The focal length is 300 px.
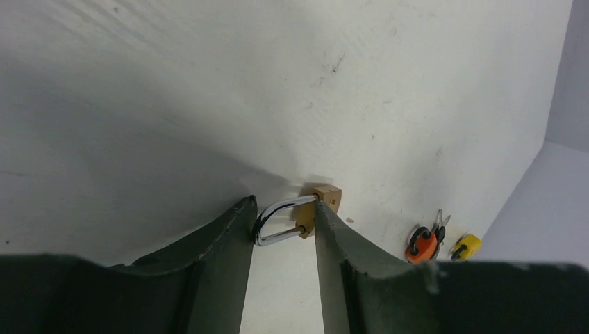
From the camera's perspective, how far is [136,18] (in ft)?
0.290

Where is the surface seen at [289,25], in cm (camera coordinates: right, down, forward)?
(-0.1, -6.0, 12.3)

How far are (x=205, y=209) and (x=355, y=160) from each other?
0.349 ft

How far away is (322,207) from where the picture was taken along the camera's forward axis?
0.429ft

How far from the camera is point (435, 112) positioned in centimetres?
24.9

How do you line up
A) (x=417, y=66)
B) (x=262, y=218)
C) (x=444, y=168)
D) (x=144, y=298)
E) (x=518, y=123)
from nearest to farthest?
(x=144, y=298), (x=262, y=218), (x=417, y=66), (x=444, y=168), (x=518, y=123)

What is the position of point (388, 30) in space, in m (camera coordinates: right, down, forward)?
(0.053, -0.077, 0.165)

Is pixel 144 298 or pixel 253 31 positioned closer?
pixel 144 298

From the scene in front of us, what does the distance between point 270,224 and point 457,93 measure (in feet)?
0.681

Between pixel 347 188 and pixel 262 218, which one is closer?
pixel 262 218

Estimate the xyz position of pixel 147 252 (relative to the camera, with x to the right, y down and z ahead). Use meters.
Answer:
(-0.062, 0.034, 0.127)

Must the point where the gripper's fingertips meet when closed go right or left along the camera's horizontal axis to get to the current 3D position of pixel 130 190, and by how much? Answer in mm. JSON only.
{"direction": "left", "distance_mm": 55}

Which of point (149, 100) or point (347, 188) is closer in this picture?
point (149, 100)

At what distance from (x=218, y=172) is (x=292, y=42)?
0.211 ft

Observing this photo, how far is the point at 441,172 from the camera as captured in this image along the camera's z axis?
32.5 cm

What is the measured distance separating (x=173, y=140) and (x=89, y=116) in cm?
2.8

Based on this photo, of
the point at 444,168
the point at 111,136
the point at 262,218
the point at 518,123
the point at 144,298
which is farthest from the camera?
the point at 518,123

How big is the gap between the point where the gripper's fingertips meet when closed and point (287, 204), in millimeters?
16

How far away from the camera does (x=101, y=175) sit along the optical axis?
0.332 feet

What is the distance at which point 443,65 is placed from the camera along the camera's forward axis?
222 mm

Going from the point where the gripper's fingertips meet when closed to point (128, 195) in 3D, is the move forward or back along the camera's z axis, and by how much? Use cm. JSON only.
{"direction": "back", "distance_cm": 3.9}

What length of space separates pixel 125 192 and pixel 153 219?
18 mm

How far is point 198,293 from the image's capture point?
0.068 meters

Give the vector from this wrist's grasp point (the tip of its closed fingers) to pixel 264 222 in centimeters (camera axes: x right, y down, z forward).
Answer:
(-1.0, 1.0, 0.9)

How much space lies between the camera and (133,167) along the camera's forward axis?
0.352 ft

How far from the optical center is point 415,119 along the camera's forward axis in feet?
0.756

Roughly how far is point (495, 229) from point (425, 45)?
0.792 m
